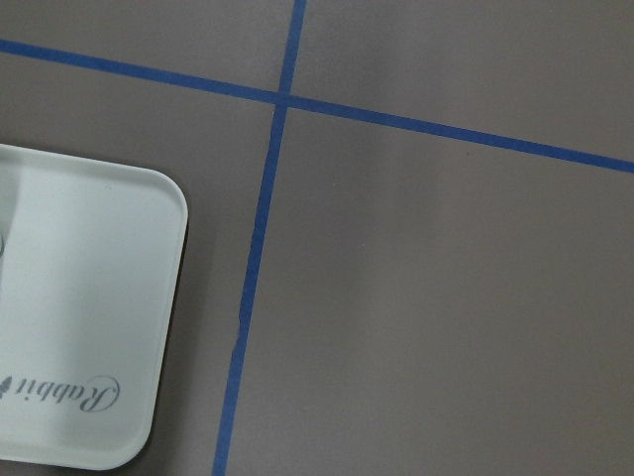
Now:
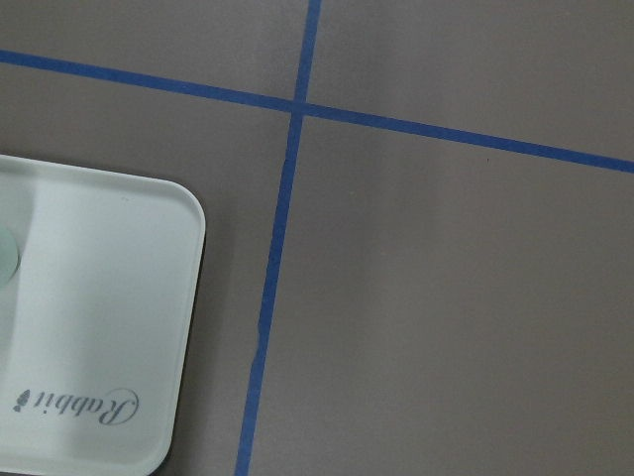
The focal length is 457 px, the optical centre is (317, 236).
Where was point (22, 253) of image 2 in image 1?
[5, 240]
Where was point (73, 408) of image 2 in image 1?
[55, 395]
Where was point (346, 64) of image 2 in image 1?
[331, 57]
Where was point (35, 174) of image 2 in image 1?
[19, 161]
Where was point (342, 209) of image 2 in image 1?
[324, 201]
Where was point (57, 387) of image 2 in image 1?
[40, 374]
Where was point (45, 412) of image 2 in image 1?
[26, 398]
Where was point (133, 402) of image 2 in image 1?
[114, 389]
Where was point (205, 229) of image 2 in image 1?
[187, 218]
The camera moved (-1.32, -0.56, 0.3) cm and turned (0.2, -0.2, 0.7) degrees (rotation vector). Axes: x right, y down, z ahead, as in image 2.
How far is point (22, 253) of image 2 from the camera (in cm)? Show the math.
Match in image 1: (5, 240)
Lens distortion: small
Without the rotation = (5, 240) rotated by (-0.2, 0.2, -0.7) degrees = (7, 245)
Shift in x = 7 - 22 = -15 px
Pixels from centre = 7 - 317 = -310 px
Depth = (focal length * move right - pixels from centre * move ahead) / shift = (457 * (-1.32) - (-310) * 0.3) / (-15) = (-603.24 - (-93)) / (-15) = -510.24 / (-15) = 34.0 cm
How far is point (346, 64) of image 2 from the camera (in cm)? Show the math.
Match in image 1: (331, 57)
Lens distortion: small
Without the rotation = (331, 57) rotated by (-0.2, 0.2, -0.7) degrees = (330, 59)
Shift in x = 330 - 346 = -16 px
Pixels from centre = 330 - 317 = 13 px
Depth = (focal length * move right - pixels from centre * move ahead) / shift = (457 * (-1.32) - 13 * 0.3) / (-16) = (-603.24 - 3.9) / (-16) = -607.14 / (-16) = 37.9 cm
